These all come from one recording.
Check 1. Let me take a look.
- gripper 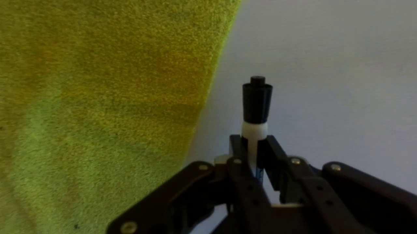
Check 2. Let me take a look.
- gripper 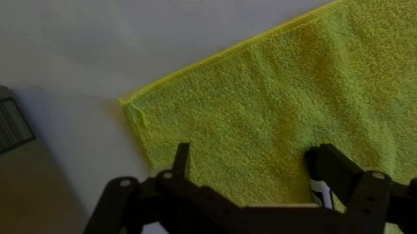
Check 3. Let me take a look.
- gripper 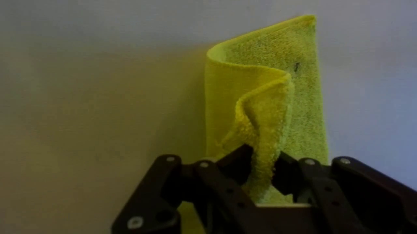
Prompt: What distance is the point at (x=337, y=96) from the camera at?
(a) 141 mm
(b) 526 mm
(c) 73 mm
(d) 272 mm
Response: (d) 272 mm

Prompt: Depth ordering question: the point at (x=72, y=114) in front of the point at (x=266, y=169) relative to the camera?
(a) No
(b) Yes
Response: (a) No

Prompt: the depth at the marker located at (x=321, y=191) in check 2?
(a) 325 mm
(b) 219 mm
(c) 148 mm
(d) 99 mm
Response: (b) 219 mm

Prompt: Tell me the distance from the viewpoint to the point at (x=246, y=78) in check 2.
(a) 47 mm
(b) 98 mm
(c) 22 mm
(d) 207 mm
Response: (d) 207 mm

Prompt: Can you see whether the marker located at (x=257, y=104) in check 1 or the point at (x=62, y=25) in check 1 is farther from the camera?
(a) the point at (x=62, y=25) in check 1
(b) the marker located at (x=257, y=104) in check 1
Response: (a) the point at (x=62, y=25) in check 1

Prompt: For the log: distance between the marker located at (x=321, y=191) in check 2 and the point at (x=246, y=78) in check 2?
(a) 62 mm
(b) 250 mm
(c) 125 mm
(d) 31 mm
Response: (c) 125 mm

